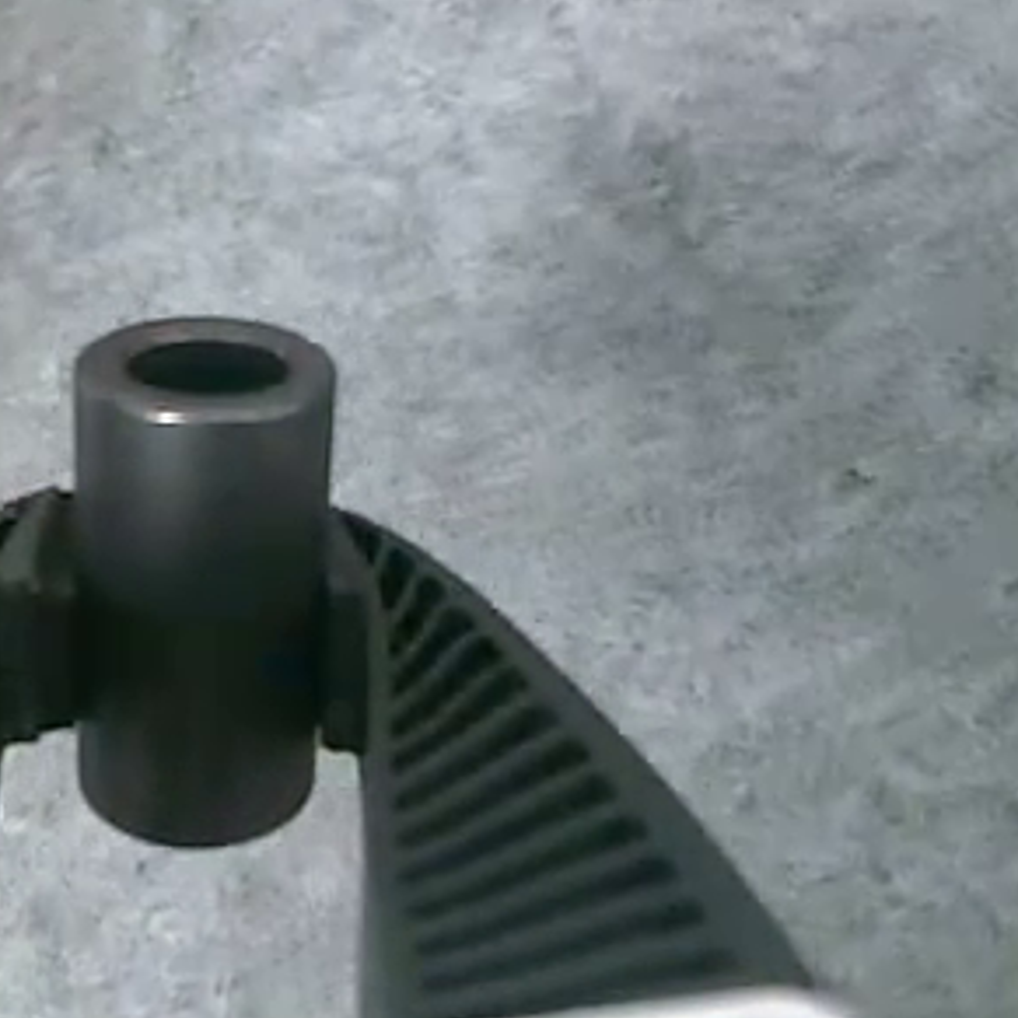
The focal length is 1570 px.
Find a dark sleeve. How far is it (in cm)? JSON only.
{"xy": [201, 484], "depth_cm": 11.1}
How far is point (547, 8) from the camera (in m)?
0.23
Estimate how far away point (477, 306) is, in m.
0.22
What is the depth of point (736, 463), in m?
0.20
